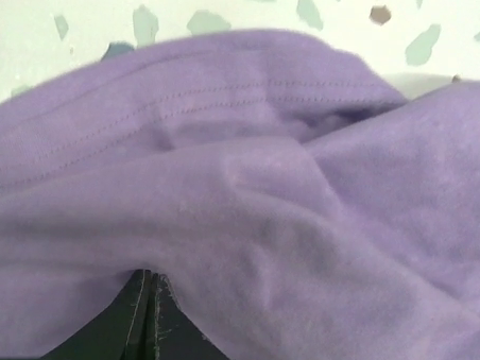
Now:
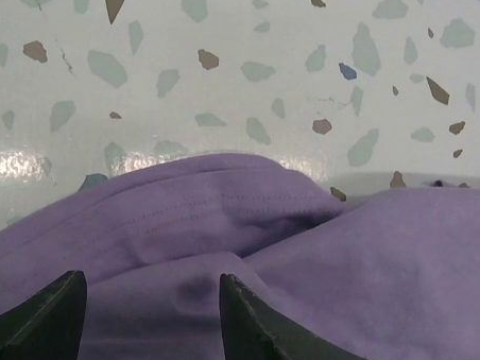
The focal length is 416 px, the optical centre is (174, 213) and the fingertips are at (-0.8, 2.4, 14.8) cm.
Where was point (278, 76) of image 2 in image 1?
out of view
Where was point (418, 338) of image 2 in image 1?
out of view
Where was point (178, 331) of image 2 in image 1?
[217, 226]
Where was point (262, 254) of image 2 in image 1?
[322, 140]
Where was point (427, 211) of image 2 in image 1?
out of view
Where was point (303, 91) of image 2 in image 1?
out of view
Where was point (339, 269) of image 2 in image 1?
[407, 163]
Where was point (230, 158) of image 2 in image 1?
[282, 36]
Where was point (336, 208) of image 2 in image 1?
[400, 100]
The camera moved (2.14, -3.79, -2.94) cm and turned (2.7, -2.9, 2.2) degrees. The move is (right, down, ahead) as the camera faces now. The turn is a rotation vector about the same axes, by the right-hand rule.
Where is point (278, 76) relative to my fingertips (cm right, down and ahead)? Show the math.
Match in image 1: out of view, so can't triangulate
Depth by eye ≈ 20.2 cm
Right of the camera = (x - centre x) * depth / focal length = (278 - 174) * 20.2 / 416 = 5.0 cm
Down from the camera = (y - centre y) * depth / focal length = (76 - 213) * 20.2 / 416 = -6.7 cm
Offset = (right, down, depth) - fingertips = (5.0, -6.7, 20.2) - (-0.8, 2.4, 14.8) = (5.8, -9.1, 5.4) cm
Between the fingers? no
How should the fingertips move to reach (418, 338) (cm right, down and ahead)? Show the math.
Match in image 1: out of view, so can't triangulate
Depth by eye ≈ 17.7 cm
Right of the camera ≈ 10.6 cm
Down from the camera ≈ 5.4 cm
Offset = (right, down, depth) - fingertips = (10.6, 5.4, 17.7) - (-0.8, 2.4, 14.8) = (11.4, 3.0, 2.9) cm
Between the fingers? no
